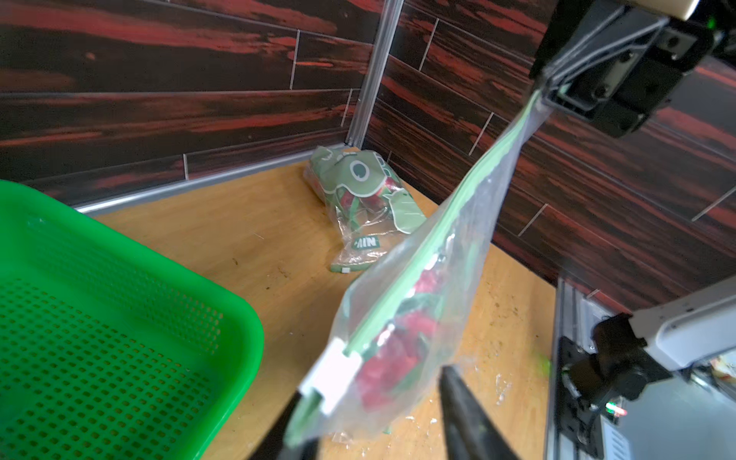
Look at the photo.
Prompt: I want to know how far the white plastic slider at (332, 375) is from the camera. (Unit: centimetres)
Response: The camera is 7 cm from the white plastic slider at (332, 375).

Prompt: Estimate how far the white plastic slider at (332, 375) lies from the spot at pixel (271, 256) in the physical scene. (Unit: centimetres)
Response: They're about 41 cm apart.

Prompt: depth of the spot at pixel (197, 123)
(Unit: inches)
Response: About 18 in.

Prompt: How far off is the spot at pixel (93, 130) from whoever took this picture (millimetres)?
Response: 357 mm from the camera.

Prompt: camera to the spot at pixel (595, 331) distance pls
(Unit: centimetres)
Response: Its depth is about 42 cm.

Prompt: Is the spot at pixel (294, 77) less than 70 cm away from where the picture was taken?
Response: Yes

